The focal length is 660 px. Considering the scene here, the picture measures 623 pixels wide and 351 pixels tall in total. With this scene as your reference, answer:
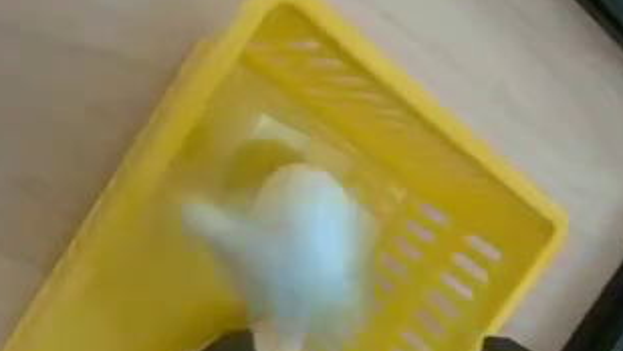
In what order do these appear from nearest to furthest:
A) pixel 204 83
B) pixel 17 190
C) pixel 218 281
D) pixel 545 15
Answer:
pixel 204 83 → pixel 17 190 → pixel 218 281 → pixel 545 15

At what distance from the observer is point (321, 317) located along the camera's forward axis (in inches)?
8.07

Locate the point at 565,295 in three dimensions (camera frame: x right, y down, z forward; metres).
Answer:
(0.107, 0.051, 0.274)

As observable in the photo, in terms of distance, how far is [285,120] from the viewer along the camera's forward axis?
0.646ft

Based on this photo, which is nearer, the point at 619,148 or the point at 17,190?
the point at 17,190

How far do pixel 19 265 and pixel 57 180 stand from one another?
2.7cm

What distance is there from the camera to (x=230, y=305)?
0.208 m

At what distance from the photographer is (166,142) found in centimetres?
12.9

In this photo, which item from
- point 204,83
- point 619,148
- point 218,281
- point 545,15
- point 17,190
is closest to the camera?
point 204,83

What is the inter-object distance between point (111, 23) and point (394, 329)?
0.394 feet

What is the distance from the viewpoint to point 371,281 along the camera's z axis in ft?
0.705

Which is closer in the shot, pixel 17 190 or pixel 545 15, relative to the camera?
pixel 17 190

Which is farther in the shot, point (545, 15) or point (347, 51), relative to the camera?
point (545, 15)

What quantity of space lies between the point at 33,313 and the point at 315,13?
0.384 ft

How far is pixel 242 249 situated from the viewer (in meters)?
0.198

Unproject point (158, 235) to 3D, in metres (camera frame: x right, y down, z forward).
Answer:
(-0.045, 0.018, 0.192)

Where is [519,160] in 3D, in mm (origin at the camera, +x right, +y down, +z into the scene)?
(76, -5, 241)

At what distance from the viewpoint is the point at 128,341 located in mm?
198

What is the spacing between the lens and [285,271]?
19.2 centimetres

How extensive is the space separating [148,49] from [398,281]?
103mm

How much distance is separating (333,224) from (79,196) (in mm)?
72

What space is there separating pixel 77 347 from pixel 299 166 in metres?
0.086

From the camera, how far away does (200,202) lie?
0.195 m
